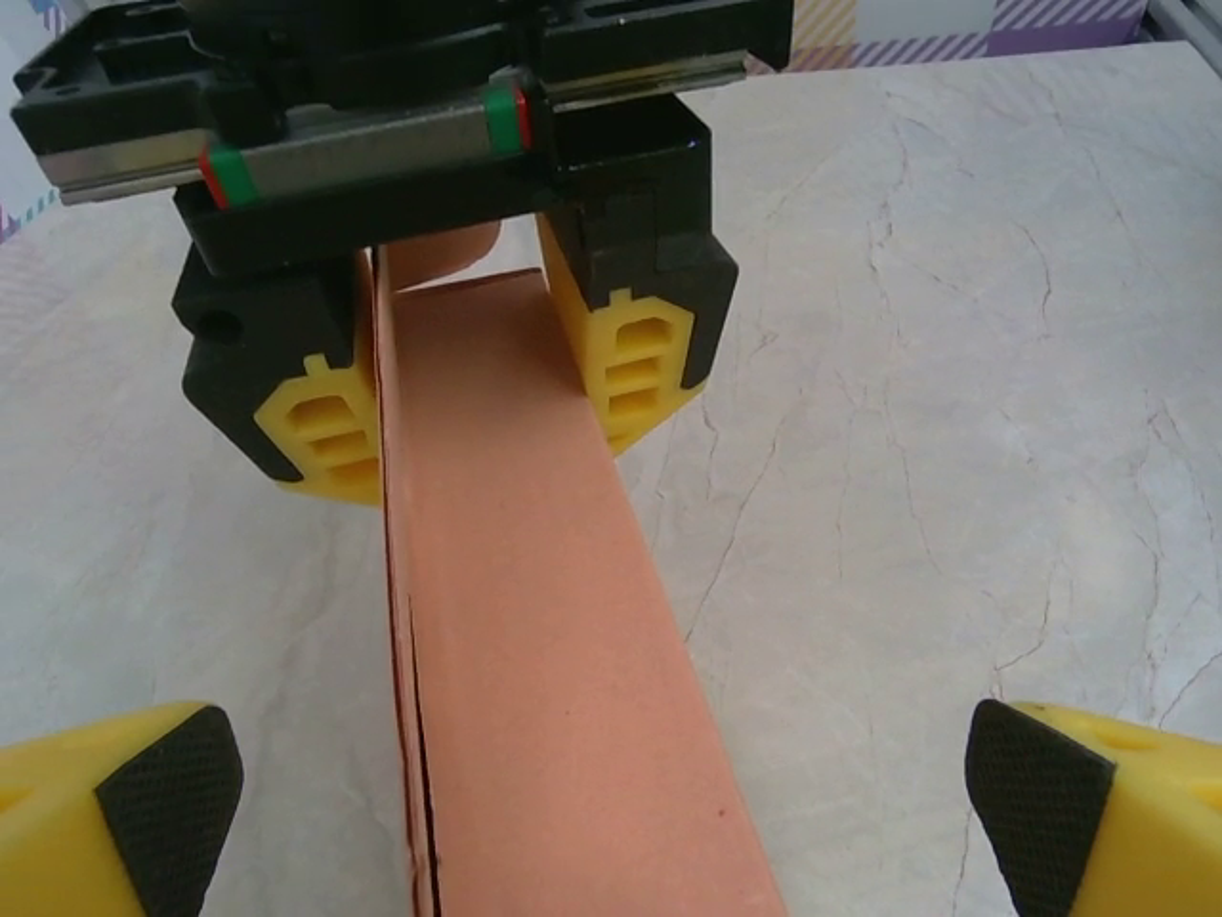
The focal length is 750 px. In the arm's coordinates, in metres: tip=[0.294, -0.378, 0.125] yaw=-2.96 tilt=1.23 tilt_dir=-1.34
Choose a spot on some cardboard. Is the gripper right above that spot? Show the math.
Cardboard: pixel (569, 778)
Where the gripper would land: (606, 744)
Gap right in the image ≈ -0.004 m
Gap up in the image ≈ -0.004 m
Image right, in the arm's axes = (cos(yaw), sin(yaw)) = (cos(-2.96), sin(-2.96)) = (-0.984, -0.181)
Image up, in the arm's axes = (-sin(yaw), cos(yaw)) = (0.181, -0.984)
Move = gap right × image right + gap up × image up = -0.004 × (-0.984, -0.181) + (-0.004) × (0.181, -0.984) = (0.003, 0.005) m
Target = tip + move = (0.294, -0.378) + (0.003, 0.005) = (0.297, -0.373) m
Distance to move = √(0.003² + 0.005²) = 0.006 m
Lined up (within 0.02 m)? 0.006 < 0.02, so yes
